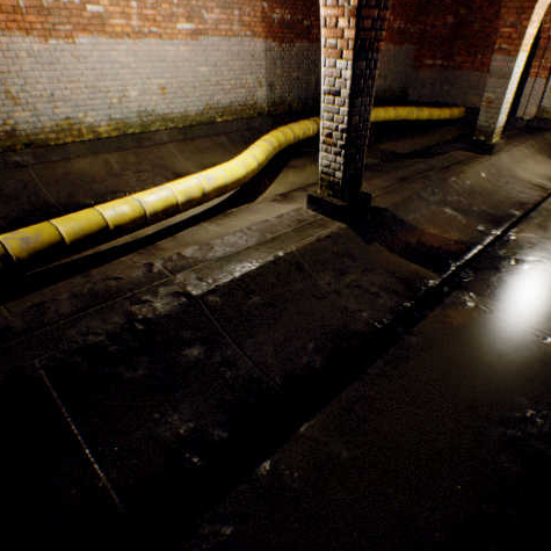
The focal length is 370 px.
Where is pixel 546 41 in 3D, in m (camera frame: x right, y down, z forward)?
(7.62, -6.56, 9.79)

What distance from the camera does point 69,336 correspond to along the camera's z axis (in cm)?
305

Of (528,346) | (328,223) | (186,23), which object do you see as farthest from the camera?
(186,23)

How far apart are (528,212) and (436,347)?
4.25 m

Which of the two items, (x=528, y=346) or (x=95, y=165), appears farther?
(x=95, y=165)

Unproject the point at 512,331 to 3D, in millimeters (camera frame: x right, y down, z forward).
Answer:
(2488, 587, 3645)

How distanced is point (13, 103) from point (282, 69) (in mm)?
5781

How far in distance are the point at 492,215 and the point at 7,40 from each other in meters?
7.90

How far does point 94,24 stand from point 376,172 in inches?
219

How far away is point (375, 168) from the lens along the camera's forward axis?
784cm

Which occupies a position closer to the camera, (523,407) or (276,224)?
(523,407)

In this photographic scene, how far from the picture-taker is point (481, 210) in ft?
19.3

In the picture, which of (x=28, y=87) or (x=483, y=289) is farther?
(x=28, y=87)

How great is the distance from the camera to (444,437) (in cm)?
268

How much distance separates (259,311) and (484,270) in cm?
311

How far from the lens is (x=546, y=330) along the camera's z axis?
3.64 metres

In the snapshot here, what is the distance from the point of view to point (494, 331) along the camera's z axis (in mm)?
3653

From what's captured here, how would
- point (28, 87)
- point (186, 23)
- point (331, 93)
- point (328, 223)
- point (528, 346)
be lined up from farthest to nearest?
point (186, 23), point (28, 87), point (328, 223), point (331, 93), point (528, 346)

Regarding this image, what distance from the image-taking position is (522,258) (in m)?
4.89

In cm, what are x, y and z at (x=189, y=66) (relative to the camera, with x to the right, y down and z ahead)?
(-170, -425, 788)

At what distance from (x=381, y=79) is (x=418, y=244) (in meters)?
9.45

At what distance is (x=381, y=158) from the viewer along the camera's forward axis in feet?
29.6

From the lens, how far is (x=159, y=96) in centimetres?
774
